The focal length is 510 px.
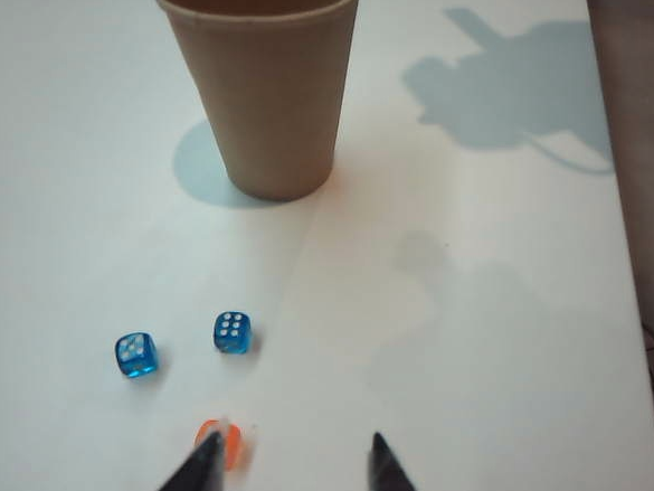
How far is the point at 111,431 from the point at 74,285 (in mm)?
67

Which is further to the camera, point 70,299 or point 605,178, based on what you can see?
point 605,178

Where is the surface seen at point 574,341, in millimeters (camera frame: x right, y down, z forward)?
(97, 38, 197)

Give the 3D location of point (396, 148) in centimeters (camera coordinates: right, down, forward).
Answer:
(3.7, -5.1, 26.7)

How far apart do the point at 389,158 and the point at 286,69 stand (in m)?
0.096

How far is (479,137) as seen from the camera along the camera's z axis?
27.3 cm

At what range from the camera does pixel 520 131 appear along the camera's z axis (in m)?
0.276

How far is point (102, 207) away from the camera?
23.9 cm

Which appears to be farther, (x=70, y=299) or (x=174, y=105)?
(x=174, y=105)

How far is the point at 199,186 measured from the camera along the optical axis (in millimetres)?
248

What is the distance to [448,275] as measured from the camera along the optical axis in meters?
0.217

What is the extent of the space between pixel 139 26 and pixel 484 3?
239 mm

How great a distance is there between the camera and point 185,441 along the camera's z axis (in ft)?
0.569

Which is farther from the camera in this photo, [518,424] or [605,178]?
[605,178]

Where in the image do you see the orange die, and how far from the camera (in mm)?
[233, 445], 162 mm

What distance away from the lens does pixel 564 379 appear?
0.614ft

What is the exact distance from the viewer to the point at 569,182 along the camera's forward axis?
25.1cm

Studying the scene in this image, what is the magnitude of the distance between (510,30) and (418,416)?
277mm

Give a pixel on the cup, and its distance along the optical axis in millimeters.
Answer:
(264, 92), 187 millimeters
